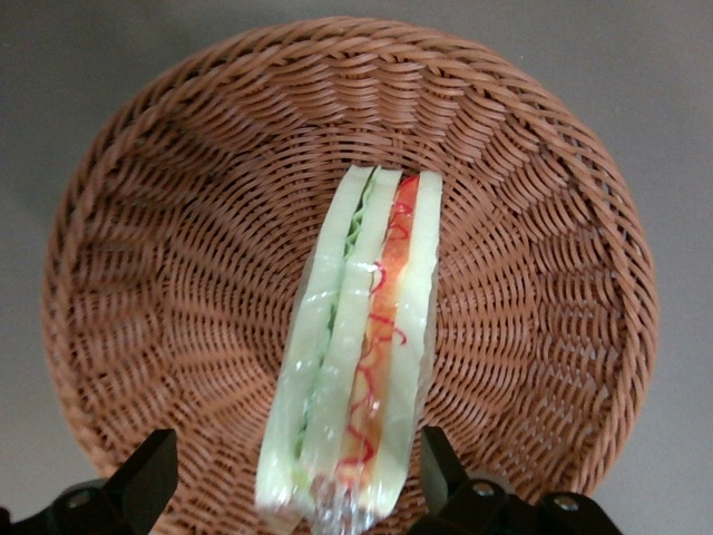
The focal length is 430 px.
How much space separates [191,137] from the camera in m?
0.199

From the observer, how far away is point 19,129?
0.786 ft

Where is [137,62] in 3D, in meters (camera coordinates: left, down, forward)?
(0.120, -0.114, 0.232)

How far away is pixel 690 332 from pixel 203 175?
294 mm

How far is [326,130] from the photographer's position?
0.718 feet

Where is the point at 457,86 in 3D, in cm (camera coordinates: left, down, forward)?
(-4.3, -8.2, 18.8)

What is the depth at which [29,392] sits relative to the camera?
0.270 m

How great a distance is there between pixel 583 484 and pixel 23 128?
354mm

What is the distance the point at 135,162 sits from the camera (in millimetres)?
193

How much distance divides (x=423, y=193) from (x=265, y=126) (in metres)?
0.084

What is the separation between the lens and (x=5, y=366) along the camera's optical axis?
0.875 ft

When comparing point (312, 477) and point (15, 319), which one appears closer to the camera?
point (312, 477)

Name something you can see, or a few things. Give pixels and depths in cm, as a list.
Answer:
- basket weave [167, 280]: 23.5 cm
- sandwich [362, 334]: 16.9 cm

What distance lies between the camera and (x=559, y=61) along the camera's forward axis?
0.232m

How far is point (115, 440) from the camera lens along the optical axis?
0.736 ft

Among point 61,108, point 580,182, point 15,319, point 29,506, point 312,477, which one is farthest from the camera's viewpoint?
point 29,506

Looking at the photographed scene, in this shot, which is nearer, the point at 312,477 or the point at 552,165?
the point at 312,477

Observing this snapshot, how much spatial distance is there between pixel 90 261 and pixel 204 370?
0.288 ft
